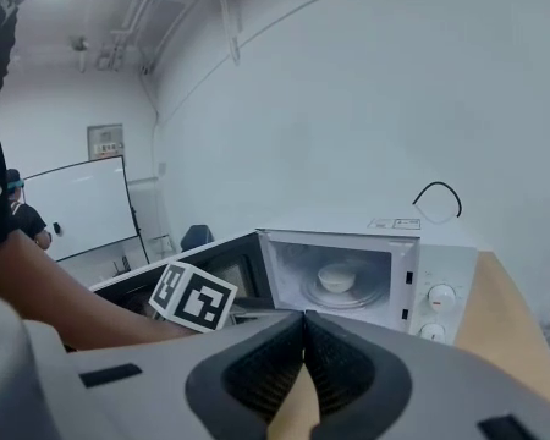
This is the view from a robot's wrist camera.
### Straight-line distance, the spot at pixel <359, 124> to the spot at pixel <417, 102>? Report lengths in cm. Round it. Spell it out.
twenty-five centimetres

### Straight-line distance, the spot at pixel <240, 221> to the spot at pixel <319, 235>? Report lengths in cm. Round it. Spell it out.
one hundred six centimetres

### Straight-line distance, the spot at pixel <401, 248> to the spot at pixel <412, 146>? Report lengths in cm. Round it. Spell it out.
fifty-seven centimetres

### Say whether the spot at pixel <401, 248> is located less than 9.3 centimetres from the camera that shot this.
no

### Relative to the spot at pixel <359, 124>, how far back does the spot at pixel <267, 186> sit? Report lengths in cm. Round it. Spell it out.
forty-two centimetres

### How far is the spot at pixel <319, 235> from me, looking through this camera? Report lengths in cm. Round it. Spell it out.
thirty-two centimetres

